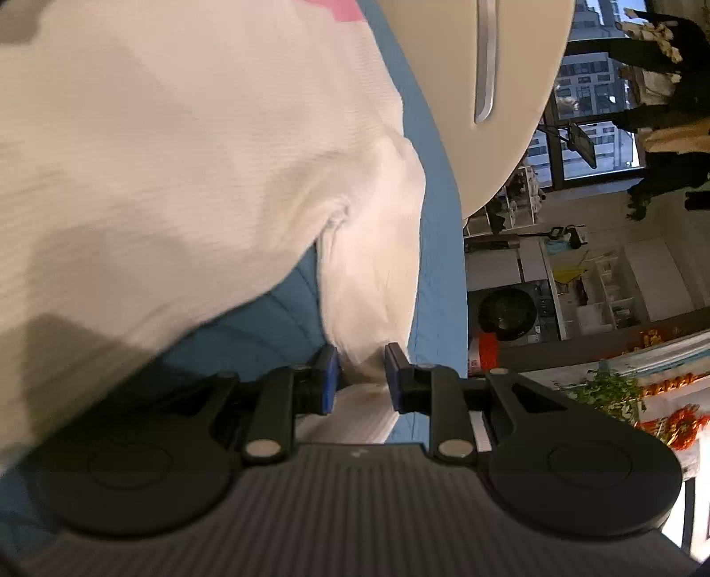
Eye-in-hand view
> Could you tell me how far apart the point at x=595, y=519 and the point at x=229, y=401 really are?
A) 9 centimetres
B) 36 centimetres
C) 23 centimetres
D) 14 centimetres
A)
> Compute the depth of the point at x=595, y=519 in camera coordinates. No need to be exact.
4 centimetres
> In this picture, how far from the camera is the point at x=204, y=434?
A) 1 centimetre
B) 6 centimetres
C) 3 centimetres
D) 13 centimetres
B)
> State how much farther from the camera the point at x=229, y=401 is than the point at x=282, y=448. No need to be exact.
2 centimetres
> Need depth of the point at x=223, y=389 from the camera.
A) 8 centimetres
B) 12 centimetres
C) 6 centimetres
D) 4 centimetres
A)
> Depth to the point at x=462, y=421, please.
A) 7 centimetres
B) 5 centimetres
A)
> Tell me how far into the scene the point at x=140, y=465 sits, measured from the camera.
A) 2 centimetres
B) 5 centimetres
B)
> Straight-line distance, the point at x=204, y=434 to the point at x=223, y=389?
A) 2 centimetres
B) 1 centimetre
A)
